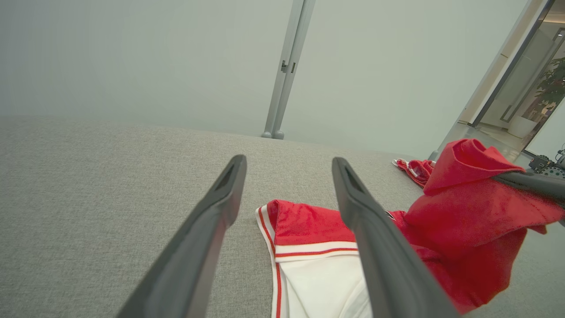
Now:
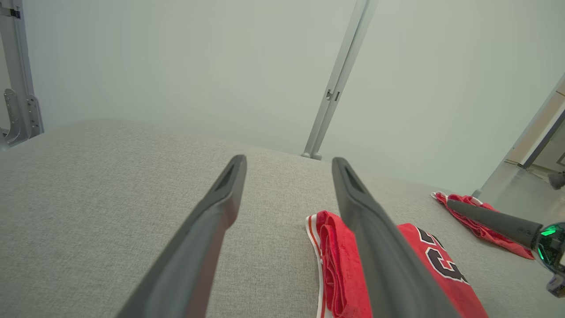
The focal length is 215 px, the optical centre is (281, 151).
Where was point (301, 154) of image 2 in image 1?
[261, 134]
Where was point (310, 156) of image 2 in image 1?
[272, 135]
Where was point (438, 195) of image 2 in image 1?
[399, 162]
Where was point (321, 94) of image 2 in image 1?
[276, 66]
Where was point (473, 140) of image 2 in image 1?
[428, 104]
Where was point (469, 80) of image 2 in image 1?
[423, 43]
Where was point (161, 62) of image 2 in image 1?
[77, 39]
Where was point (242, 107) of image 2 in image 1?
[188, 87]
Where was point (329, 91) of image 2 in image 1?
[284, 62]
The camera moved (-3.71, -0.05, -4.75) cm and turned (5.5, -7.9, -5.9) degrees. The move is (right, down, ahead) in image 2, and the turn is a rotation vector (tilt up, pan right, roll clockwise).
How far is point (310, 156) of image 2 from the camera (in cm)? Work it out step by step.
In image 1: (272, 135)
Lens distortion: small
With the camera's turn undone = (272, 135) rotated by (-5.5, 7.9, 5.9) degrees = (302, 156)
Parallax in x = 302 - 310 = -8 px, too small to triangulate
Estimated depth ≈ 85.6 cm
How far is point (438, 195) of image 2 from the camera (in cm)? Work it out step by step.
In image 1: (399, 162)
Lens distortion: small
With the camera's turn undone = (399, 162) rotated by (-5.5, 7.9, 5.9) degrees = (440, 200)
Parallax in y = 200 - 195 = 5 px, too small to triangulate
Estimated depth ≈ 49.8 cm
